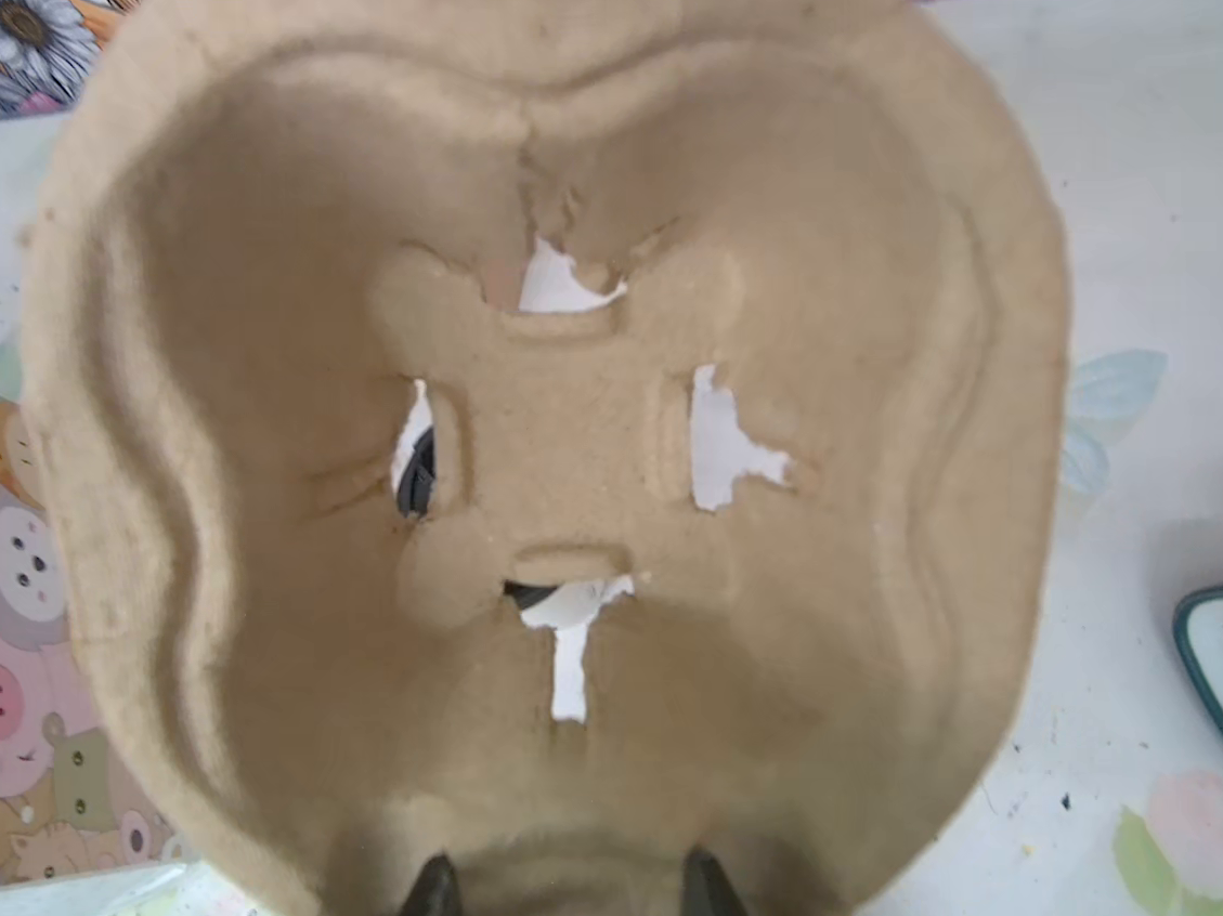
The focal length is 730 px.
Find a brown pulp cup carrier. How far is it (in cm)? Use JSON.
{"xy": [378, 100], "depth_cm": 7.0}
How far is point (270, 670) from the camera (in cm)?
9.2
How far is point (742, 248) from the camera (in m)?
0.100
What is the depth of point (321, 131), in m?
0.075
